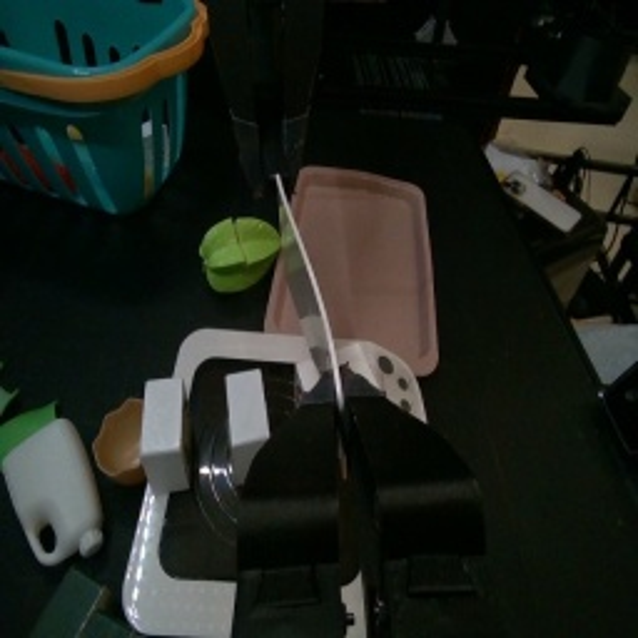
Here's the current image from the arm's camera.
Check whether the distance from the camera to pixel (417, 223) exceeds 28 cm.
A) No B) Yes
B
What's the range from the camera to pixel (120, 275)?
A) 68.6 cm B) 36.2 cm C) 129.8 cm
B
Report the point-to-point distance between pixel (185, 484) and pixel (417, 223).
A) 31.7 cm B) 15.0 cm
A
At what distance from the camera does pixel (544, 230) appear?
A) 75.5 cm B) 143.8 cm C) 521.8 cm D) 273.9 cm
A
If I'm looking through this camera, how far away is pixel (185, 484)?
A) 46.1 cm B) 94.1 cm C) 22.6 cm D) 192.0 cm
C
